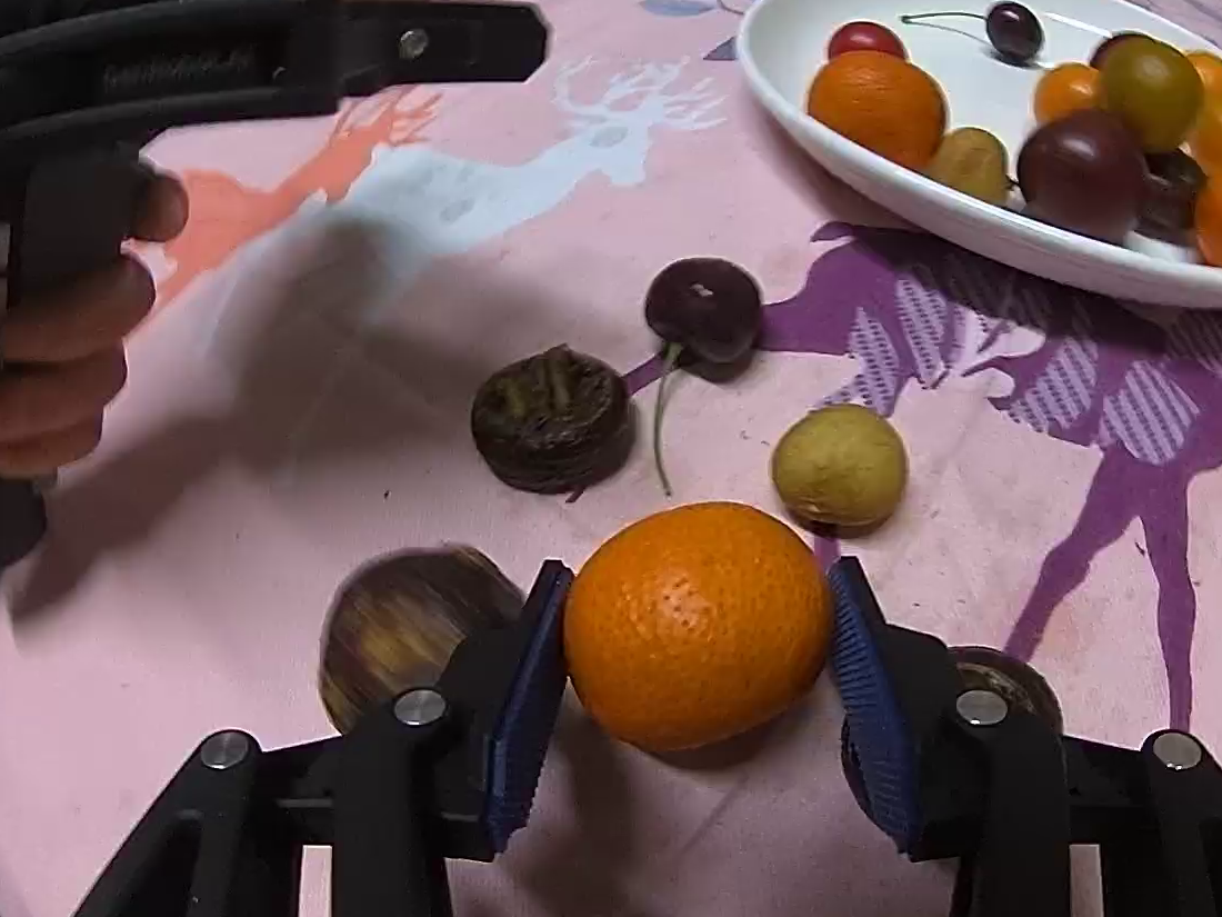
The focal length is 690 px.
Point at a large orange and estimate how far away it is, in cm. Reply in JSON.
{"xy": [695, 624], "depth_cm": 9.6}
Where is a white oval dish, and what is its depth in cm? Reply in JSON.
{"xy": [782, 47], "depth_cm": 24.9}
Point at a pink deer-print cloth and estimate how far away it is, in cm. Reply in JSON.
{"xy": [449, 228], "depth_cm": 22.5}
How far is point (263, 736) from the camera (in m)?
0.119
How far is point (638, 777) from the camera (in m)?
0.113
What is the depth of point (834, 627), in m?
0.110
